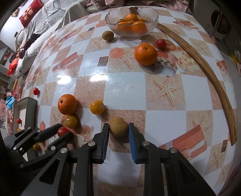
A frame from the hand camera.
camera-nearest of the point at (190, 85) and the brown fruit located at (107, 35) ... the point at (190, 85)
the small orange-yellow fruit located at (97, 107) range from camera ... 12.7 cm
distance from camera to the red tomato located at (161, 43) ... 13.5 cm
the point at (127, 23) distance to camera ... 14.4 cm
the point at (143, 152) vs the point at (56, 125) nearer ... the point at (143, 152)
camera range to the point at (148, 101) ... 13.0 cm
